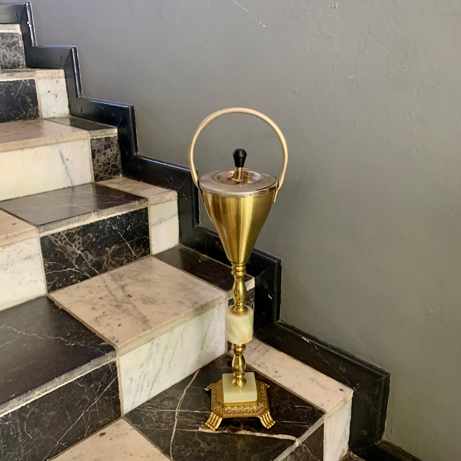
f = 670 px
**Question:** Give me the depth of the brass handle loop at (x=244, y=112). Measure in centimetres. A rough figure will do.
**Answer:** 135 centimetres

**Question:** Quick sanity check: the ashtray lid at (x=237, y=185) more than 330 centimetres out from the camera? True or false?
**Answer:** false

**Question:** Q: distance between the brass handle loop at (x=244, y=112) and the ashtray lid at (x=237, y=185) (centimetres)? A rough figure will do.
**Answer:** 15 centimetres

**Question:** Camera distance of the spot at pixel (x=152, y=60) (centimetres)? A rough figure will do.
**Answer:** 192 centimetres

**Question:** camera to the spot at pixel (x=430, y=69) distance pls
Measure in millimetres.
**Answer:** 1352 millimetres

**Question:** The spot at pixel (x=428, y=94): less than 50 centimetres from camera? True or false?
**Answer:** false

